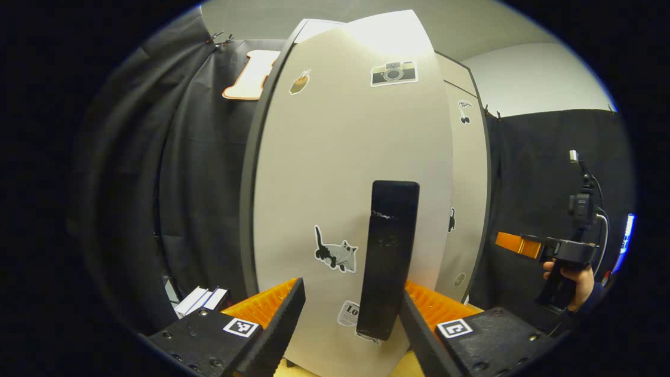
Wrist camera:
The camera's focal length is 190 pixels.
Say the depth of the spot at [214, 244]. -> Estimated at 20.1 inches.
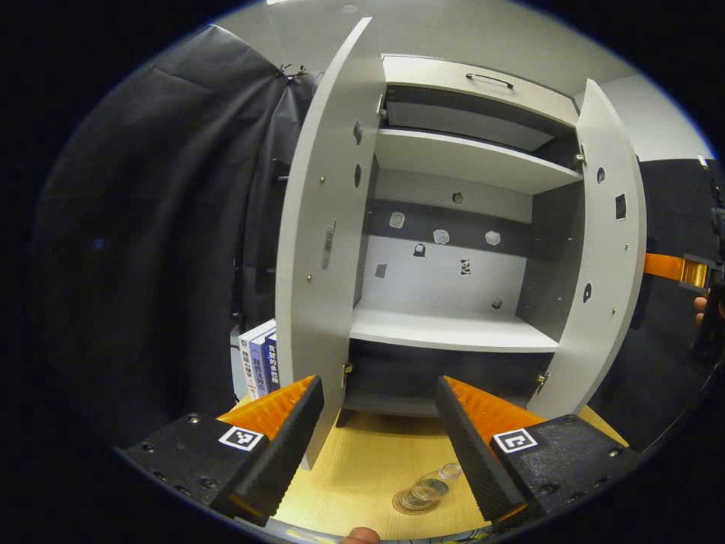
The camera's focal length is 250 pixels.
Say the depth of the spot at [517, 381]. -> Estimated at 18.2 inches.
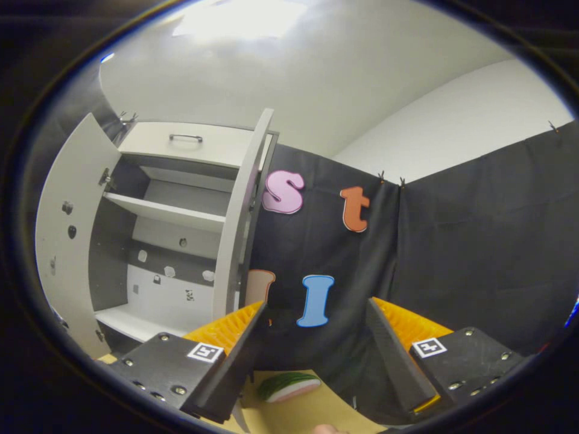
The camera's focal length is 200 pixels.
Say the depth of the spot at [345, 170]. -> Estimated at 40.7 inches.
